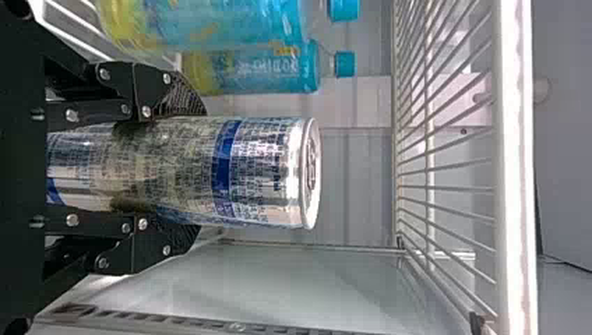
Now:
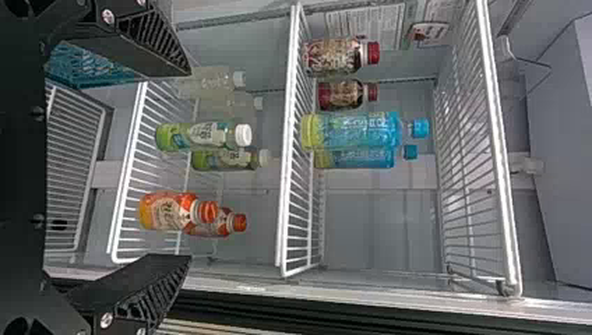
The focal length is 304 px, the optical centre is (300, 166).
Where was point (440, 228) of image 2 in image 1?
[392, 185]
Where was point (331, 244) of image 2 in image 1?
hidden
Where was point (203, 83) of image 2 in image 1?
out of view
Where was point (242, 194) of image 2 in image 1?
hidden
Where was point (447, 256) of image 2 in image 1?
[398, 224]
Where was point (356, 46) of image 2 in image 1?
out of view
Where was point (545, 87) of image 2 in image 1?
out of view
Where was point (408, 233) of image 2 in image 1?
[348, 192]
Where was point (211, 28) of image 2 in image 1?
out of view
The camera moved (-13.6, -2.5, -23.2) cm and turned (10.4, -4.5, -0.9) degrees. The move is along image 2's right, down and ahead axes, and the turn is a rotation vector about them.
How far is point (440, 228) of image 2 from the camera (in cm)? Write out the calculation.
In image 1: (392, 185)
Lens distortion: small
Corrected for the turn = (392, 185) rotated by (-10.4, 4.5, 0.9) degrees = (421, 245)
Disparity in x = 421 - 440 = -19 px
Pixels from centre = 421 - 300 = 121 px
Depth = (focal length * move right - pixels from centre * move ahead) / disparity = (304 * (-13.6) - 121 * (-23.2)) / (-19) = (-4134.4 - (-2807.2)) / (-19) = -1327.2 / (-19) = 69.9 cm
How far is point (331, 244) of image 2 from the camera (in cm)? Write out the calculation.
In image 1: hidden, so can't triangulate
Depth by eye ~ 73.3 cm
